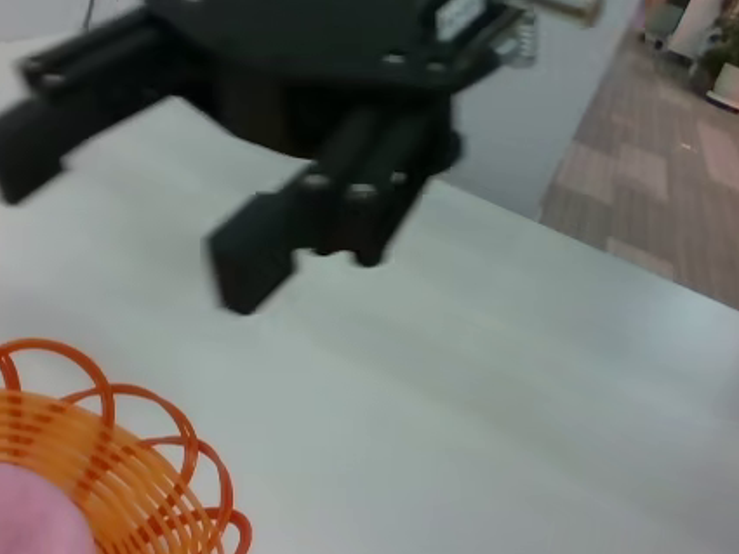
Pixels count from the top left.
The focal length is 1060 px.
Judging by eye, the point at [632, 313] is 70.0 cm from the camera.
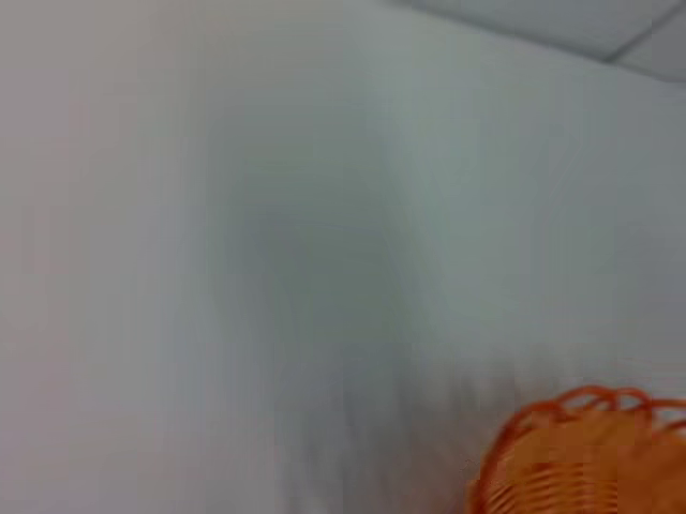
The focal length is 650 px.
Judging by eye, the point at [333, 223] is 29.4 cm from the camera.
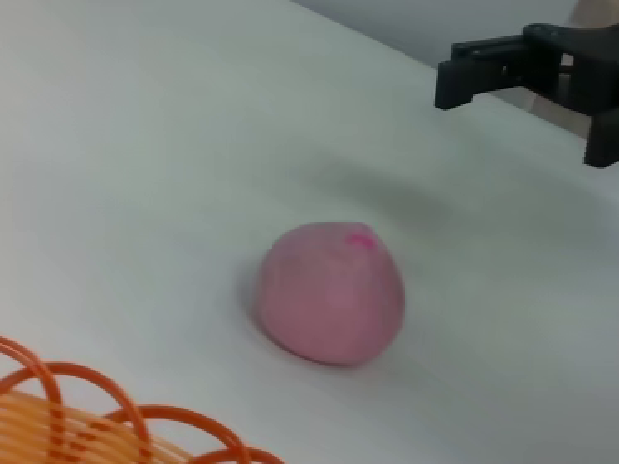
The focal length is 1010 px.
Judging by eye, the point at [170, 67] is 64.6 cm from the camera.
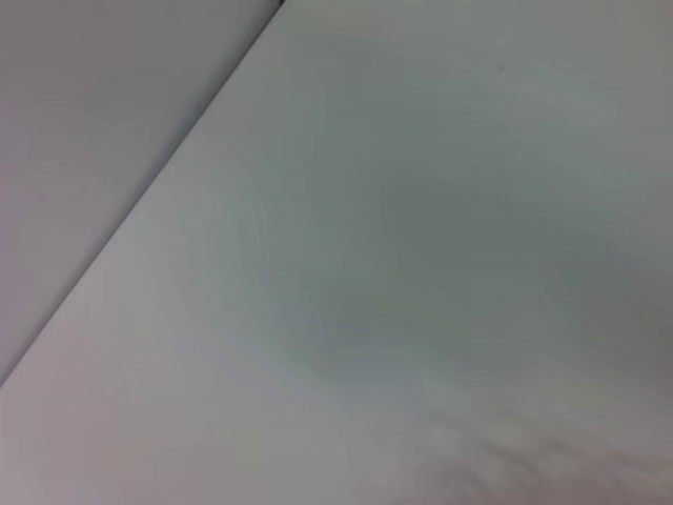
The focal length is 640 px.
Judging by eye, the point at [442, 218] is 34.9 cm from the camera.
